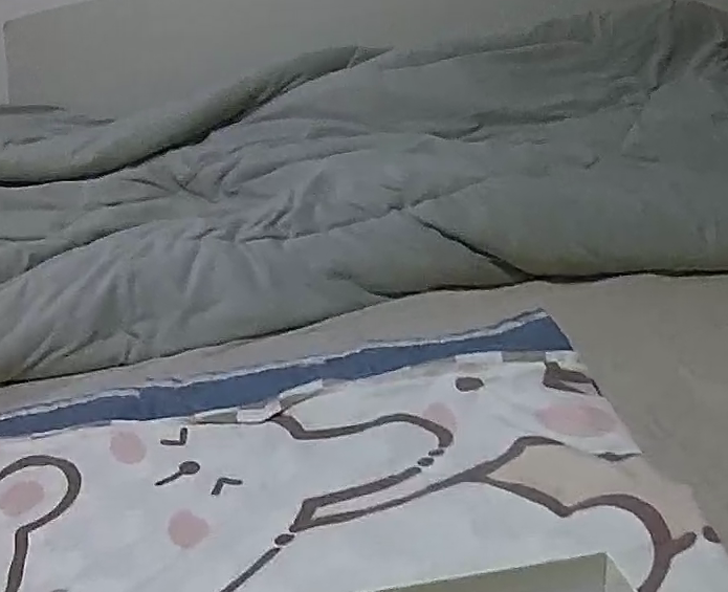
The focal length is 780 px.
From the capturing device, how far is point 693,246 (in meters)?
0.890

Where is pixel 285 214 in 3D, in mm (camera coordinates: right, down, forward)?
(-93, -97, 909)

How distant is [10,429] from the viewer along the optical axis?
2.315ft

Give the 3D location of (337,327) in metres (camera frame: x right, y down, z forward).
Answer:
(-0.028, 0.033, 0.851)

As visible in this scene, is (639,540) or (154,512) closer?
(639,540)

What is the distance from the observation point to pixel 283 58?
4.005 ft

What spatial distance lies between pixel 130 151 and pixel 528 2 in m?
0.703

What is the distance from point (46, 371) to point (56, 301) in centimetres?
7.8

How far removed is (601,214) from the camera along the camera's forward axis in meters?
0.900

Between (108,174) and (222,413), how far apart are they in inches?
22.39

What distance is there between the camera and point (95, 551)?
0.527 metres

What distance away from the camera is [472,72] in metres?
1.130

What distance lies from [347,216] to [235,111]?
0.390m

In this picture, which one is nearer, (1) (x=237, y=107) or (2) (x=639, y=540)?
(2) (x=639, y=540)

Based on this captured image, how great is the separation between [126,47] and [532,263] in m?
0.828

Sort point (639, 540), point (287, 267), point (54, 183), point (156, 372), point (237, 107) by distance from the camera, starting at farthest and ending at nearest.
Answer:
1. point (237, 107)
2. point (54, 183)
3. point (287, 267)
4. point (156, 372)
5. point (639, 540)

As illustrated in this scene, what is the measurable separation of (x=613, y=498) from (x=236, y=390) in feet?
1.257

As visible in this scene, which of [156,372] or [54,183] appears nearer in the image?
[156,372]

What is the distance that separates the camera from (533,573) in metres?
0.390

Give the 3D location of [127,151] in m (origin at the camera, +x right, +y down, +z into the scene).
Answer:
(-0.361, -0.229, 1.135)

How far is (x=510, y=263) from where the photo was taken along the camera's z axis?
903 mm

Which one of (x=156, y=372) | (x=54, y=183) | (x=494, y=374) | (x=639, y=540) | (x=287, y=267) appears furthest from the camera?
(x=54, y=183)

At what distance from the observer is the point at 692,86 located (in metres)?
1.094
